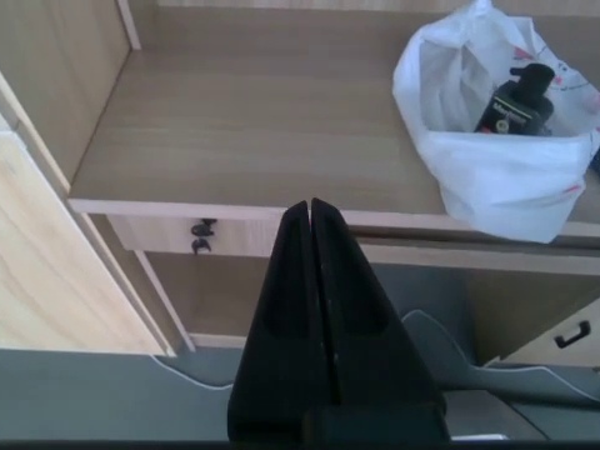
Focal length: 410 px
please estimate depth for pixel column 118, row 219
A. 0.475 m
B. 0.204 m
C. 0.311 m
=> A.
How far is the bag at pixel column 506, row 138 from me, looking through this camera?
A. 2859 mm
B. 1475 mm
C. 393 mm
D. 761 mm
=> C.
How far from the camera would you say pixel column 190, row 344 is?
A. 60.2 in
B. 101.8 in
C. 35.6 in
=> C.
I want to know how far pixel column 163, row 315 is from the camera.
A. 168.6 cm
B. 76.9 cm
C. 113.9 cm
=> B.
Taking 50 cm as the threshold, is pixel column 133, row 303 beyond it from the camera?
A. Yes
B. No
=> A.
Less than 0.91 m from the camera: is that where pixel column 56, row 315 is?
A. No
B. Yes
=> B.
